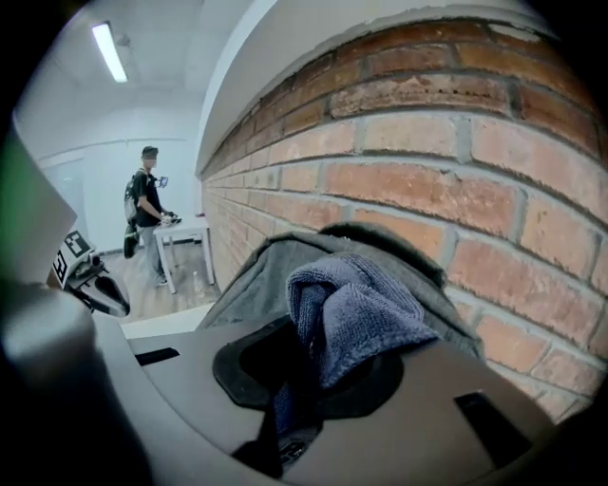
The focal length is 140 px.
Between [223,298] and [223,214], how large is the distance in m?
0.73

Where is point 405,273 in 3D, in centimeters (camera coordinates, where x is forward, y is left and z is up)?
(10.7, -7.9, -2.7)

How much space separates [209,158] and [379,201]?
153.1 centimetres

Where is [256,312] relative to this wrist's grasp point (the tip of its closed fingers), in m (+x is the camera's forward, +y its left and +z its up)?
(0.042, 0.054, -0.028)

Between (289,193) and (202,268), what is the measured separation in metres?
2.35

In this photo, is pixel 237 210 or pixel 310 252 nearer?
pixel 310 252

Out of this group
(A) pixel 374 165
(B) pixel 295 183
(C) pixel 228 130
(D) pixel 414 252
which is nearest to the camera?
(D) pixel 414 252

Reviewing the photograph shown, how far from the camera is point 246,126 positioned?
16.54 inches

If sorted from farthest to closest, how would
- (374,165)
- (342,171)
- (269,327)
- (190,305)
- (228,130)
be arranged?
(190,305) > (228,130) > (342,171) > (374,165) > (269,327)

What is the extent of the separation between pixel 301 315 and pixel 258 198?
0.36 metres

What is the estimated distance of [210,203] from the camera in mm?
1244

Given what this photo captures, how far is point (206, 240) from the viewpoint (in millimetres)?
1439

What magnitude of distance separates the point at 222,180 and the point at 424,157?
92.3cm

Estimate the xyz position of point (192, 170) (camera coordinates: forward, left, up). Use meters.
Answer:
(2.220, 2.360, 1.420)

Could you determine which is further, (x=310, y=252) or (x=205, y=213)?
(x=205, y=213)

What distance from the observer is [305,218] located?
9.80 inches

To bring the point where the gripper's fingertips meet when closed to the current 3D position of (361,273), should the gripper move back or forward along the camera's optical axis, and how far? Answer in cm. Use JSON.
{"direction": "back", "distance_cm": 1.8}

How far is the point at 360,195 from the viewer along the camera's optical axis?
171 mm

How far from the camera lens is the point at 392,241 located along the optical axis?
0.426 ft

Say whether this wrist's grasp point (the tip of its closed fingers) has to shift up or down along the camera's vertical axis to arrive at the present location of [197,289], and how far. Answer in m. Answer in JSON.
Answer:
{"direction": "down", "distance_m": 0.474}

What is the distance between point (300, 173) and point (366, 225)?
16.3 centimetres

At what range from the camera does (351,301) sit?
0.07 metres

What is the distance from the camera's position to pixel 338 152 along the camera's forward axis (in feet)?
0.60

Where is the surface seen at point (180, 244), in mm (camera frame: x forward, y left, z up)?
(2488, 2829, -62)

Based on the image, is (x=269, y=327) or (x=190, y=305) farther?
(x=190, y=305)

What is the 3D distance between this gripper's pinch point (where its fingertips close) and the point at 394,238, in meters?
0.11

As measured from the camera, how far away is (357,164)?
166 millimetres
